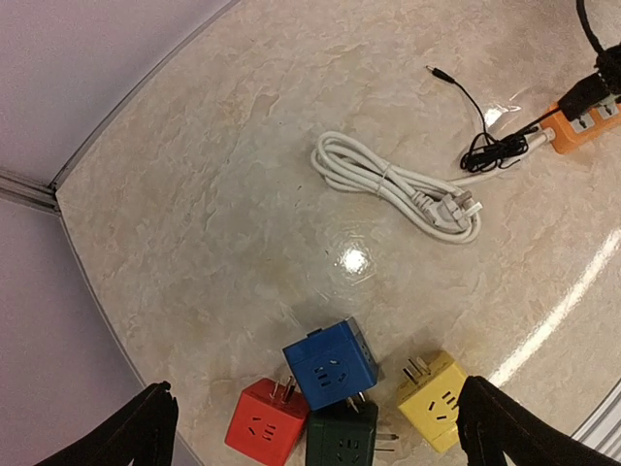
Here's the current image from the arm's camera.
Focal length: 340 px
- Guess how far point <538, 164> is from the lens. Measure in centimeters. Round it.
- Roughly 30 cm
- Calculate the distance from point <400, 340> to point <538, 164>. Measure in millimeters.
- Roughly 231 mm
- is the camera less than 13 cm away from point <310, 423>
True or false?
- False
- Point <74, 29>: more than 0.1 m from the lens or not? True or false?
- True
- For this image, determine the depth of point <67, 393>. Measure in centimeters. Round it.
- Roughly 29 cm
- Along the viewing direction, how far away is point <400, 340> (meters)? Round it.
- Roughly 0.30 m
